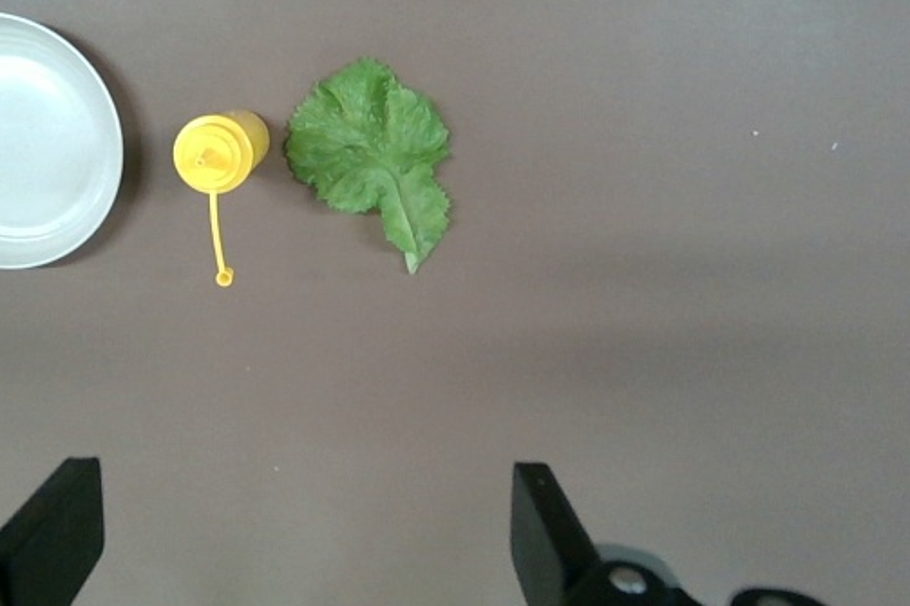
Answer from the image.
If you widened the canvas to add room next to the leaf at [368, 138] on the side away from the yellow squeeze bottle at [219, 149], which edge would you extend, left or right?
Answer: right
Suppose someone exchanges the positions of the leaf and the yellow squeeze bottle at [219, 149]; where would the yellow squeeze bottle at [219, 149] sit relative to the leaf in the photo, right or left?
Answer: right
